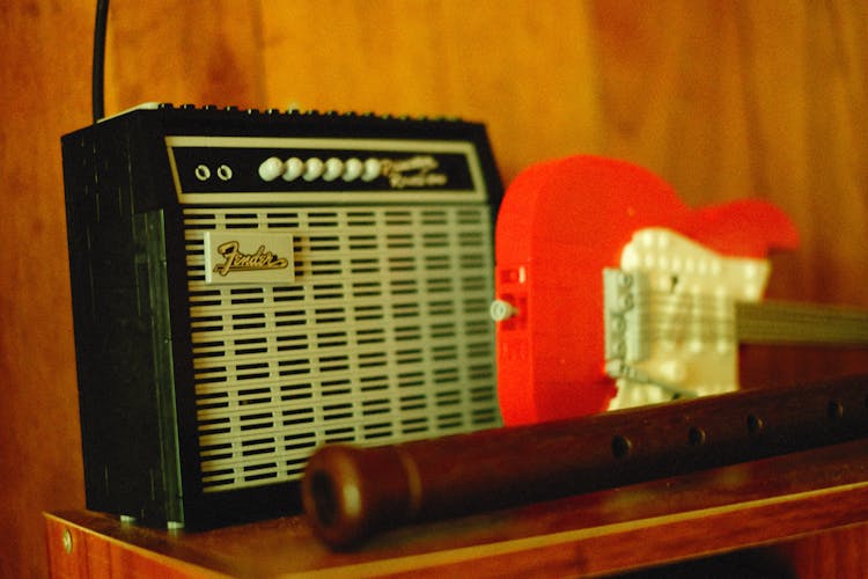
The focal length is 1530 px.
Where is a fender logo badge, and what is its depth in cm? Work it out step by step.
Pixel: (245, 261)
Edge pixels: (207, 257), (291, 259)
Span in pixels = sqrt((291 - 207)^2 + (259 - 257)^2) = 84 px
Actual span: about 2.3 cm
Distance = focal length * actual span / span in pixels = 1530 * 2.3 / 84 = 41.9 cm
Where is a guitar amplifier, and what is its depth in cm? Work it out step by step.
Pixel: (270, 299)
Edge pixels: (79, 400), (499, 181)
Span in pixels = sqrt((499 - 79)^2 + (400 - 181)^2) = 474 px
Actual span: about 13.5 cm
Distance = focal length * actual span / span in pixels = 1530 * 13.5 / 474 = 43.6 cm
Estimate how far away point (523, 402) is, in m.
0.436
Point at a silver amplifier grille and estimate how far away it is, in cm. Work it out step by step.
Pixel: (341, 336)
Edge pixels: (198, 401), (492, 269)
Span in pixels = sqrt((492 - 198)^2 + (401 - 269)^2) = 322 px
Actual span: about 9.4 cm
Distance = focal length * actual span / span in pixels = 1530 * 9.4 / 322 = 44.7 cm
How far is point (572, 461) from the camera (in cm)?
37.1
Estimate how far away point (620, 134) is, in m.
0.613
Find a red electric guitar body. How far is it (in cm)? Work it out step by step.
Pixel: (572, 268)
Edge pixels: (498, 365), (671, 189)
Span in pixels = sqrt((671 - 498)^2 + (365 - 189)^2) = 247 px
Actual span: about 7.2 cm
Distance = focal length * actual span / span in pixels = 1530 * 7.2 / 247 = 44.6 cm
